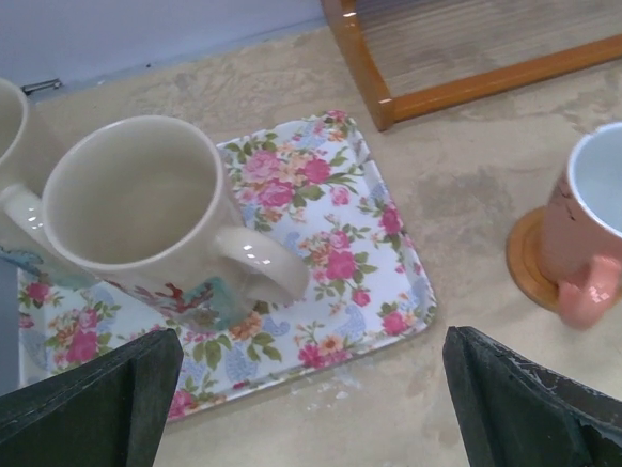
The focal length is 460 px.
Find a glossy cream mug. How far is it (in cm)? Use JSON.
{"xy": [139, 219], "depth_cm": 29.4}
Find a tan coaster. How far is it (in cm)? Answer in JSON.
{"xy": [524, 240], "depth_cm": 34.7}
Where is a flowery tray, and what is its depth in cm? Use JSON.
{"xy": [312, 197], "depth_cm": 38.2}
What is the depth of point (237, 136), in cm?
42.0
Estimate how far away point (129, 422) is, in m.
0.113
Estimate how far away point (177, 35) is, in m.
0.478
